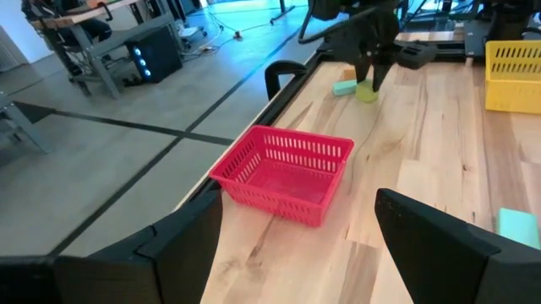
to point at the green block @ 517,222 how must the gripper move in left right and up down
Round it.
23 cm right / 10 cm down

